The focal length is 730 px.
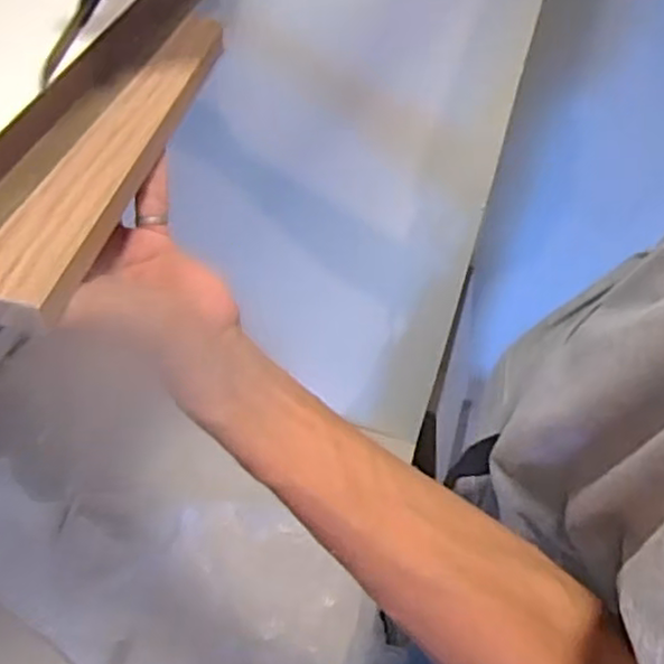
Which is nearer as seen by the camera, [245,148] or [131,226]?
[131,226]

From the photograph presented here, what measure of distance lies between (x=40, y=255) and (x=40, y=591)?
0.592 metres

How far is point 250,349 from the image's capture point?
0.360m

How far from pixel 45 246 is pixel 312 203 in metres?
0.421

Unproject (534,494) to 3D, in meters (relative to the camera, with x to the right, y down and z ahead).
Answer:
(0.111, 0.088, 0.415)

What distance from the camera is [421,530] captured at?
34.8 cm

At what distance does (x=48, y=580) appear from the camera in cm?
78.3

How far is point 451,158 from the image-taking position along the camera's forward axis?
618 millimetres

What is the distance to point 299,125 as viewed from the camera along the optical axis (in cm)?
65.2

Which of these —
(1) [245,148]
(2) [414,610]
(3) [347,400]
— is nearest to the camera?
(2) [414,610]

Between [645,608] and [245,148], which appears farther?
[245,148]

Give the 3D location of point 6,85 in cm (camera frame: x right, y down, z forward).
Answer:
(-29.1, -22.0, 63.0)

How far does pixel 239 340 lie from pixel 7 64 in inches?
16.79

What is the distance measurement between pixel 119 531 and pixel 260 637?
7.48 inches

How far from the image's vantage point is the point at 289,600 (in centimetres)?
80.0

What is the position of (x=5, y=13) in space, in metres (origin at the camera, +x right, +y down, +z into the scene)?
(-0.274, -0.266, 0.587)

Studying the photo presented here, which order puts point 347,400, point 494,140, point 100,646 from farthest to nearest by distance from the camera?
point 347,400, point 100,646, point 494,140

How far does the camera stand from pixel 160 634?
0.783m

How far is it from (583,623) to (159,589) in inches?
21.93

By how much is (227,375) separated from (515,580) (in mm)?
162

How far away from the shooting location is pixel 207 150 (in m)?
0.665

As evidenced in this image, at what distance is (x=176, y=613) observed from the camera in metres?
0.793

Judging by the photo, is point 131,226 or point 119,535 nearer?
point 131,226
